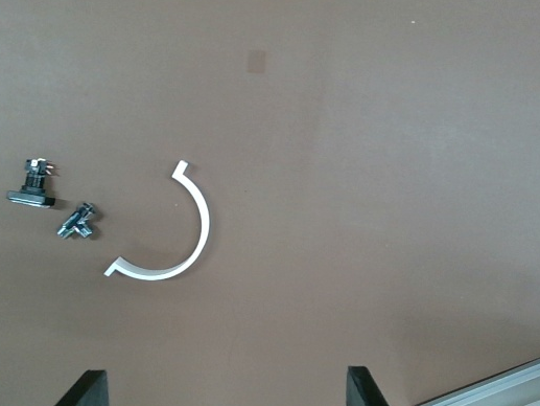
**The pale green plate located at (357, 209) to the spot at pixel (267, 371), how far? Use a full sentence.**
I can't spot any pale green plate.

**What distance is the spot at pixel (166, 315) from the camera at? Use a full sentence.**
From the lens, the spot at pixel (166, 315) is about 58.5 cm away.

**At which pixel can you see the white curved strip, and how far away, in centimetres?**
(205, 221), 56.2 cm

